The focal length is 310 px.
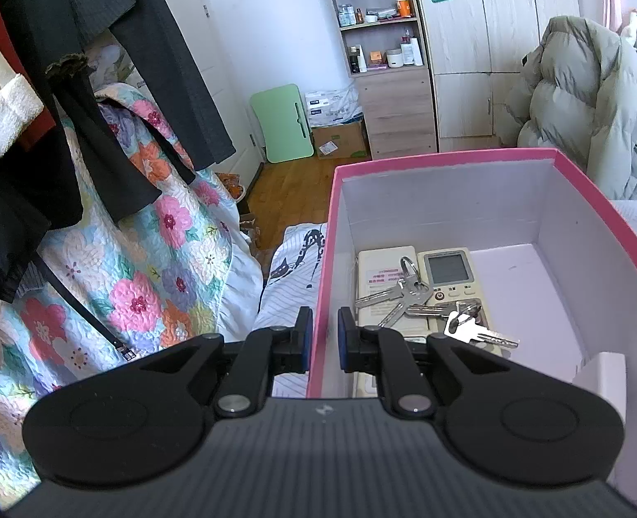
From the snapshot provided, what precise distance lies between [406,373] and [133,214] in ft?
2.703

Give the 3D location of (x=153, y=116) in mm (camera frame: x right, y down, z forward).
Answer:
(-481, -407, 726)

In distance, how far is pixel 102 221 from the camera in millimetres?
564

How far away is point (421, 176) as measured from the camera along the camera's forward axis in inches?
8.98

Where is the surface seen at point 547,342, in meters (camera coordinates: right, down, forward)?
(0.185, 0.071, 0.191)

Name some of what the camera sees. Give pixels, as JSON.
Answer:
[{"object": "white charger block", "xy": [603, 375]}]

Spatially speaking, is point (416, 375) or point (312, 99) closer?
point (416, 375)

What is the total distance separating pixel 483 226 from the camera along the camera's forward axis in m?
0.256

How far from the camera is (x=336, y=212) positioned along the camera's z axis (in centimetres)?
21.1

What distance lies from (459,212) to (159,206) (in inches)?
34.45

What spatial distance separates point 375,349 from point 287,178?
216.0 centimetres

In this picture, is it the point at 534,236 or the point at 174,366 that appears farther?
the point at 534,236

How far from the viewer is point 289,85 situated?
77.98 inches

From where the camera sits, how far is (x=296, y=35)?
168.3 cm

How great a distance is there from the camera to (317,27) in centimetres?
161.7

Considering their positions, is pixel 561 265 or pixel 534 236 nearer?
pixel 561 265

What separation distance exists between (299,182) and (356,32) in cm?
110.8

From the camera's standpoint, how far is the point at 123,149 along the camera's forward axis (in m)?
0.716
